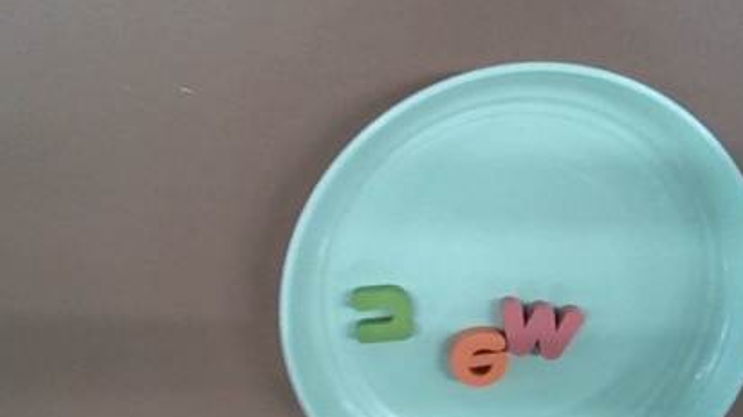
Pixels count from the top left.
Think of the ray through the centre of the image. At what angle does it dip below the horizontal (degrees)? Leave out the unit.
77
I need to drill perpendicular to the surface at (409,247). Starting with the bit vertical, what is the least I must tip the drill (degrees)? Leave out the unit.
4
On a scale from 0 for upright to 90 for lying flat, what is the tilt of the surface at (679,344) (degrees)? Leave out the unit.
67
